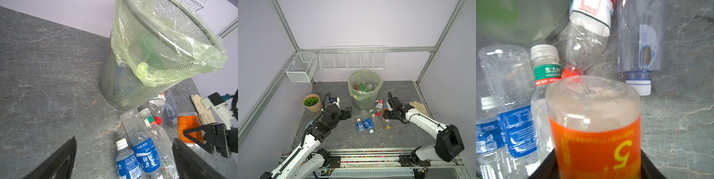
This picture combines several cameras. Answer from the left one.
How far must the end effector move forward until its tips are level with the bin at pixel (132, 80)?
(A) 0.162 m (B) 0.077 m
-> (A)
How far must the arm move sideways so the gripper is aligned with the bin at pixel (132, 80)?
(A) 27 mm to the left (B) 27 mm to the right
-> (B)
